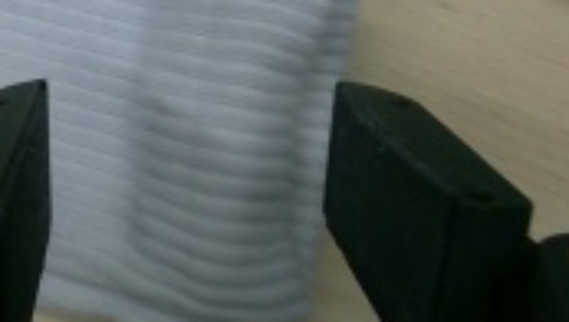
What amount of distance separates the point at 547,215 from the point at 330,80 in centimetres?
4.6

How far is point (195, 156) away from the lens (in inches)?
5.39

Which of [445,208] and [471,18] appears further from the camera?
[471,18]

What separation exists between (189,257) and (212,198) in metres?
0.01

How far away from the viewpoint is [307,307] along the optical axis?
0.14 meters

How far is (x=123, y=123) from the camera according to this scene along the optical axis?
0.443 ft

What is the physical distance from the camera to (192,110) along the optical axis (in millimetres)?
137

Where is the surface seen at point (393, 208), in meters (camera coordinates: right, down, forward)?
(0.012, 0.005, 0.086)

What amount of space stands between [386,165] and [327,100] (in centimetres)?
5.4

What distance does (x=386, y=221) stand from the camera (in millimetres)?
88

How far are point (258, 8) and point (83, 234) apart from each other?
0.06m

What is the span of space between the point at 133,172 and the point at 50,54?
0.093 feet

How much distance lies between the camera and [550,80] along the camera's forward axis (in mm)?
146

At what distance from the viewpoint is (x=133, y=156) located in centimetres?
13.5

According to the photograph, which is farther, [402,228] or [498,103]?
[498,103]

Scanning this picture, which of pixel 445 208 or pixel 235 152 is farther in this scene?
pixel 235 152

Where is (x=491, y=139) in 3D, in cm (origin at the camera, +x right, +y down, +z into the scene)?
(3.7, -0.4, 14.4)

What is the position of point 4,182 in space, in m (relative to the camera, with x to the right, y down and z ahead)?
(-0.029, 0.002, 0.072)

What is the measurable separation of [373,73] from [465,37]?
1.9 cm

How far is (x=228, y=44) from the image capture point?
138 mm

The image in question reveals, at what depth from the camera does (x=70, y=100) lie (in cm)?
13.4
